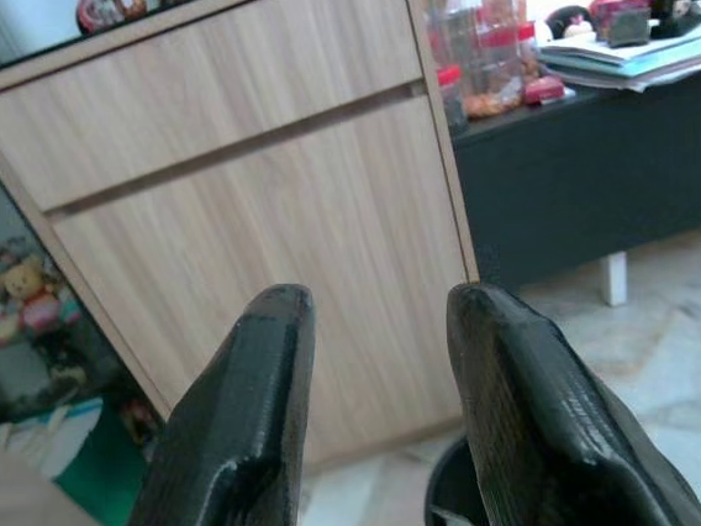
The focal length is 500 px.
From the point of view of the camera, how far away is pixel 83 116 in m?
0.630

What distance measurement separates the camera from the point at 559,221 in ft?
3.189

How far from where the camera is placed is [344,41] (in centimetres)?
63.0

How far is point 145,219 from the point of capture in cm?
70.7

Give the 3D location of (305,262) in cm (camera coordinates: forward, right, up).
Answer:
(77.3, -7.1, 0.1)

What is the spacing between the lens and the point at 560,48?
0.988 meters

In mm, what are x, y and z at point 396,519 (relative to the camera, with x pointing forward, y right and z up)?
(919, 84, -472)

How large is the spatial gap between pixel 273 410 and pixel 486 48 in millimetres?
996

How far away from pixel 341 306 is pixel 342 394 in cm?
18.8

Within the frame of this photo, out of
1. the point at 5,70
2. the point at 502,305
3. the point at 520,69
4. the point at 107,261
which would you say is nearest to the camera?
the point at 502,305

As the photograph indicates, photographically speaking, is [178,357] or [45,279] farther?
[45,279]

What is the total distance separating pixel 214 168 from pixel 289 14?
22.2cm

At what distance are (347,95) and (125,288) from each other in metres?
0.436

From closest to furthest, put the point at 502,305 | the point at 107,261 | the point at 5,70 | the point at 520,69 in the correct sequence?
the point at 502,305
the point at 5,70
the point at 107,261
the point at 520,69

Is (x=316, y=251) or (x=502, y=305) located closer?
(x=502, y=305)

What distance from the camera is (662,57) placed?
2.719ft

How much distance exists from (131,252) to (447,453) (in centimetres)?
53.4

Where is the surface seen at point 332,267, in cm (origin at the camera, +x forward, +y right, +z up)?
(78.2, -2.9, -0.7)

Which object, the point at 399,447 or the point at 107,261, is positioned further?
the point at 399,447

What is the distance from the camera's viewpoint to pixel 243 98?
647 mm

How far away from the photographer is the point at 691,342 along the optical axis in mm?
1068

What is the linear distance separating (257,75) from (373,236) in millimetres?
282

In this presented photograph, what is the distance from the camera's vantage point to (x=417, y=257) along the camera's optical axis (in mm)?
793
